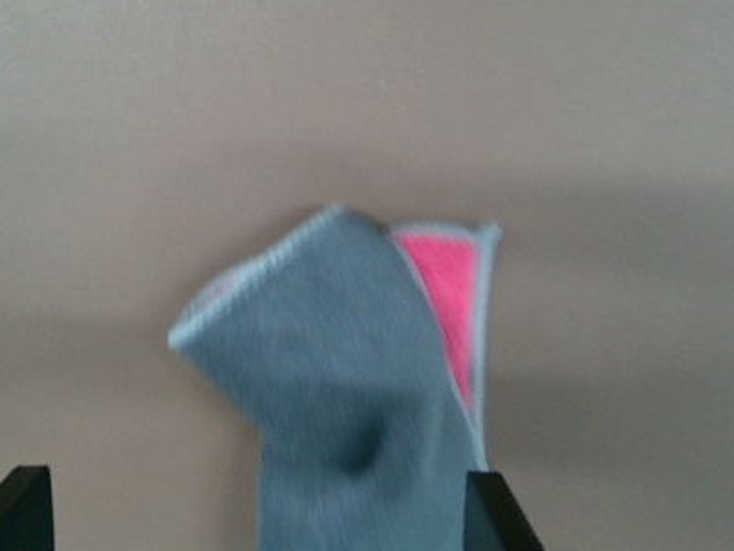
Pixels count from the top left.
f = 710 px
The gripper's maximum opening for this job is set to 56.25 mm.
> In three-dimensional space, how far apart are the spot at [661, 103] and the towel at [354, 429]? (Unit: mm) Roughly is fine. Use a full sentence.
From the spot at [661, 103] to the towel at [354, 429] it is 164 millimetres.
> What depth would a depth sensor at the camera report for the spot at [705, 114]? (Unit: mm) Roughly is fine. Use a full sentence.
The estimated depth of the spot at [705, 114] from the camera is 263 millimetres.
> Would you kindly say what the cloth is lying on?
The cloth is lying on a plain, flat surface.
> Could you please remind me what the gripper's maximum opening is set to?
56.25 mm
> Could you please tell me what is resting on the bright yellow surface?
The surface is actually greyish-brown.
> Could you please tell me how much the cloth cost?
I'm afraid the photo can't show what the cloth cost.
